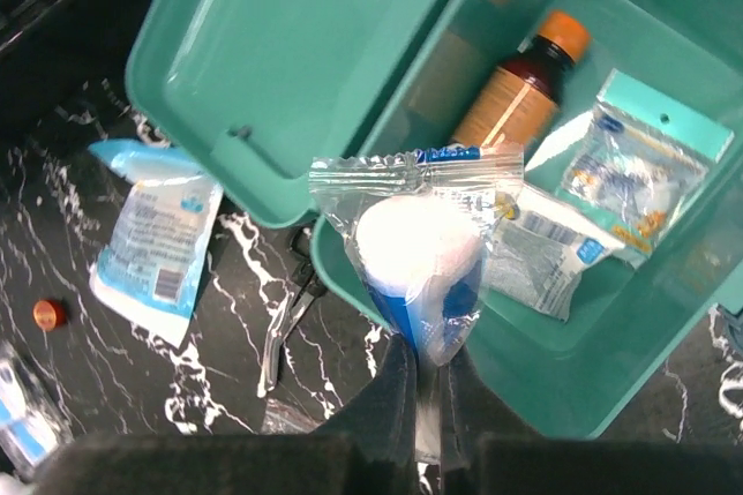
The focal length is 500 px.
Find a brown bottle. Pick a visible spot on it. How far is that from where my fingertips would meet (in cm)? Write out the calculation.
Where the fingertips would meet: at (430, 346), depth ≈ 14.9 cm
Brown bottle: at (516, 106), depth ≈ 27.5 cm
Forward = object depth − fingertip depth = 27.5 − 14.9 = 12.6 cm
Right of the fingertips ≈ 4.6 cm
Down from the fingertips ≈ -11.6 cm
Total distance = √(forward² + right² + down²) = √(12.6² + 4.6² + (-11.6)²) = 17.7 cm
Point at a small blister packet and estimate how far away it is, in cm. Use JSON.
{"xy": [2, 391], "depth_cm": 44.2}
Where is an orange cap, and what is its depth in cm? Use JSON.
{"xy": [560, 29], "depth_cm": 27.1}
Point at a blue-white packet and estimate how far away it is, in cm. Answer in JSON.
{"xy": [145, 276], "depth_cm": 37.7}
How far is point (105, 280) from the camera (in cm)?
38.8
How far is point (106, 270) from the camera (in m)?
0.383
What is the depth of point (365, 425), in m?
0.082
